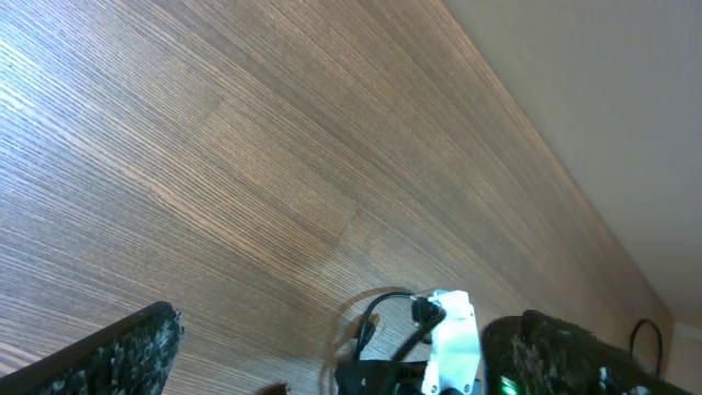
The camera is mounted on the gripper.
Operator: Out of point x=41, y=224 and point x=545, y=145, which is closer in?
Robot: point x=41, y=224
Operator: How far back from the lens is point x=629, y=266? Use cm. Number only.
Robot: 73.3
Operator: Find the distance between point x=158, y=254 and the camera. Use cm. Number only.
Robot: 27.1
Operator: Give me the direct distance from point x=158, y=254 to point x=626, y=236. Use cm. Number only.
Robot: 80.1
Operator: Where along the depth axis is point x=302, y=201, counting from the camera? Use cm. Number only.
Robot: 33.6
Operator: Point x=626, y=236 or point x=286, y=370: which one is nearer the camera?
Robot: point x=286, y=370
